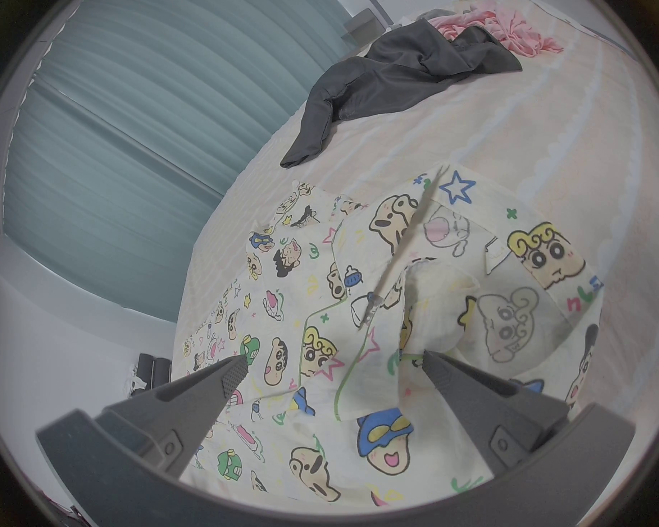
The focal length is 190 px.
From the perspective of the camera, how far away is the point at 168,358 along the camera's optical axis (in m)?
1.424

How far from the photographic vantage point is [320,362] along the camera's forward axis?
0.469ft

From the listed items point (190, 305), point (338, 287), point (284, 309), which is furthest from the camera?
point (190, 305)

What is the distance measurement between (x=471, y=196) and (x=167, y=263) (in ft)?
6.672

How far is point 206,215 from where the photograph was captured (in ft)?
4.216

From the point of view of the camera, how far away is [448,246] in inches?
4.86

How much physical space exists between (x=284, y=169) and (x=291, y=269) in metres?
0.340

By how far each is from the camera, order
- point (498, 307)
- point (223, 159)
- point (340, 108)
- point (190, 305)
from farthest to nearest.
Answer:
point (223, 159) → point (190, 305) → point (340, 108) → point (498, 307)

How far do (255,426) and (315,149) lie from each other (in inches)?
17.50

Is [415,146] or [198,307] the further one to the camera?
[198,307]

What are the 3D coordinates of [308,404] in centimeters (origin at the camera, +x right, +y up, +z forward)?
(-1.5, -10.1, 11.3)

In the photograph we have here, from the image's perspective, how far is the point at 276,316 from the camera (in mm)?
216

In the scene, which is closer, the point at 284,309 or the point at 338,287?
the point at 338,287

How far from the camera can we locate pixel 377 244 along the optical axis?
0.138 m

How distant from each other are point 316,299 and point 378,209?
105 mm

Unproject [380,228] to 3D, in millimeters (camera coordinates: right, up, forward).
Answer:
(39, 27, 137)

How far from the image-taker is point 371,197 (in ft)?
0.651

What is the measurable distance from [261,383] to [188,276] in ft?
3.008

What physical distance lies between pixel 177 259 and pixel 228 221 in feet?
4.186

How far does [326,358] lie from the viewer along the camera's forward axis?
143 millimetres

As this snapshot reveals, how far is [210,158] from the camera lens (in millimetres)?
1046

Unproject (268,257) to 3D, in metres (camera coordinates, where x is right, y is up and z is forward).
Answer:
(-0.090, 0.009, 0.269)

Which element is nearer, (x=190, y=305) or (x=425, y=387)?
(x=425, y=387)
